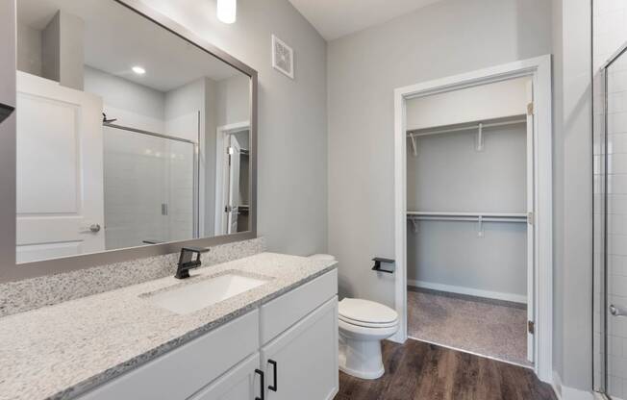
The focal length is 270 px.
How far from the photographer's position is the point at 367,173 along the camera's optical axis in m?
2.36

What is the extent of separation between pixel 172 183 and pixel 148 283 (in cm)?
47

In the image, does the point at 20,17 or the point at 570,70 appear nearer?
the point at 20,17

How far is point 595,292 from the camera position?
142 centimetres

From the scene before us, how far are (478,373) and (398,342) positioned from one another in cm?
56

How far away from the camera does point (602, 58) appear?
4.62 feet

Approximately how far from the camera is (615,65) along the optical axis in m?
1.34

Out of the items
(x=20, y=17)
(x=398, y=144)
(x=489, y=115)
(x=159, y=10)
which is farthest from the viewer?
(x=489, y=115)

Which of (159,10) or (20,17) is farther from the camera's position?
(159,10)

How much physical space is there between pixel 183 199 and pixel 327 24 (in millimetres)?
1925

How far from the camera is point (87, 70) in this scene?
1007mm

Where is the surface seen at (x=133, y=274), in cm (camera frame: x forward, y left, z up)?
(109, 72, -30)

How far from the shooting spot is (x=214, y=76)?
1.50 meters

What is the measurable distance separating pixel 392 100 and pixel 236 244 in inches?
65.9

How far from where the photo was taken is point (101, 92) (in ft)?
3.45

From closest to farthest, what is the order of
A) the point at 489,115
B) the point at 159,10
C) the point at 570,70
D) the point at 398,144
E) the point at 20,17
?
the point at 20,17, the point at 159,10, the point at 570,70, the point at 398,144, the point at 489,115

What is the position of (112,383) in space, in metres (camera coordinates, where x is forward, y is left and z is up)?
(0.55, 0.41, -0.37)

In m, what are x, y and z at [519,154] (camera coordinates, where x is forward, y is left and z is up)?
(2.81, -2.14, 0.47)

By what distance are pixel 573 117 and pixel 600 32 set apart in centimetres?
44

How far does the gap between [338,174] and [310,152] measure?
38 centimetres

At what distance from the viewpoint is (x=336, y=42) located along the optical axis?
2.52 metres

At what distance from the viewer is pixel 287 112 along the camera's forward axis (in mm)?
2039

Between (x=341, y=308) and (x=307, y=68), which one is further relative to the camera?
(x=307, y=68)
